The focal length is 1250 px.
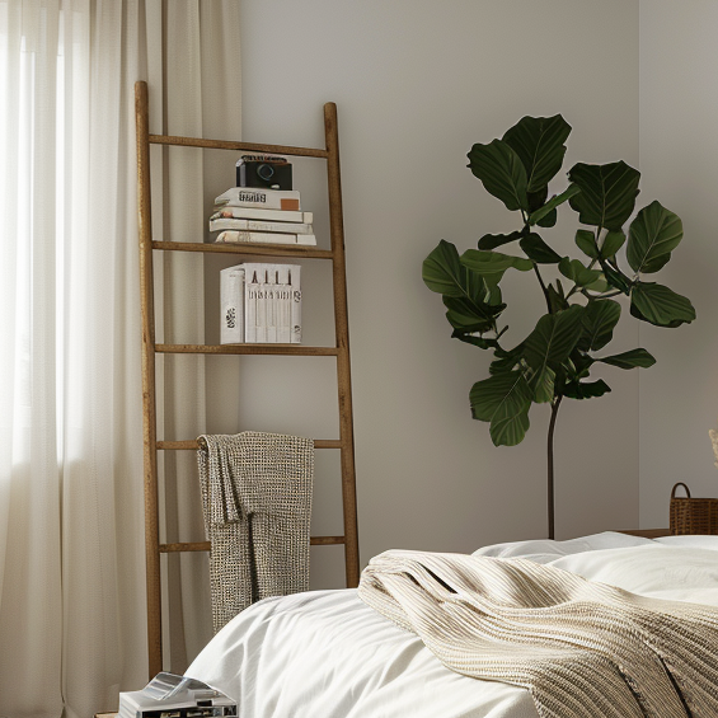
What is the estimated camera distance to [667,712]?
6.64 ft

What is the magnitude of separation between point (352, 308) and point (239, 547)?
103 cm

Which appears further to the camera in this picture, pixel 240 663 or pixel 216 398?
pixel 216 398

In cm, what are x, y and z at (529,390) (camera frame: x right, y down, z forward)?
(60, 11, 440)

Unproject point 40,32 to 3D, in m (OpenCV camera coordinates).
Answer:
(-1.07, -1.09, 4.34)

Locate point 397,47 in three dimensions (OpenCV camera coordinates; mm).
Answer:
(149, -1187, 4839)

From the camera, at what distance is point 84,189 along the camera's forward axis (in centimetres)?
436

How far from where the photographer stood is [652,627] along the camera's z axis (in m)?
2.16

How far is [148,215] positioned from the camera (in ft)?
14.1

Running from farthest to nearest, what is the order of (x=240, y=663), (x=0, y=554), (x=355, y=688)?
(x=0, y=554) > (x=240, y=663) > (x=355, y=688)

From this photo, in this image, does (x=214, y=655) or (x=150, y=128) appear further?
(x=150, y=128)

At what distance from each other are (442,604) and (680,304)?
2.15 meters

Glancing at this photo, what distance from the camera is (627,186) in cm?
446

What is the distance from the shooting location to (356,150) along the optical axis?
15.6 feet

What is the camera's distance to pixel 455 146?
16.1 ft

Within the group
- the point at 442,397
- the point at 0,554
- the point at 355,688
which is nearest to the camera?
the point at 355,688

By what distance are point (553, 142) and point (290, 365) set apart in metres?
1.24

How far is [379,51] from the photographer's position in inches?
190

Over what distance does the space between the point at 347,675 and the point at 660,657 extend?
0.68 meters

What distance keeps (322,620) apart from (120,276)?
6.29ft

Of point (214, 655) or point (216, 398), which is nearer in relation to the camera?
point (214, 655)

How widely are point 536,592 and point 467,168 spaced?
2.61m

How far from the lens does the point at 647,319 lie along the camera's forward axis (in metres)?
4.42
